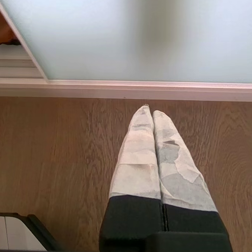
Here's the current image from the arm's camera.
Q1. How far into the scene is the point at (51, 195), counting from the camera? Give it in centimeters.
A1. 69.2 cm

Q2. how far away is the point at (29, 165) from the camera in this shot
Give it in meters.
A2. 0.725 m

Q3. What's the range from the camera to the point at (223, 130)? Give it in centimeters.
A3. 74.7 cm

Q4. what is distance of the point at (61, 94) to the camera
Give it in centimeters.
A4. 78.9 cm

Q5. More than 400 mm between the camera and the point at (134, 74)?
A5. Yep

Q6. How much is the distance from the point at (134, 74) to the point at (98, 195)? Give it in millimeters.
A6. 368 mm

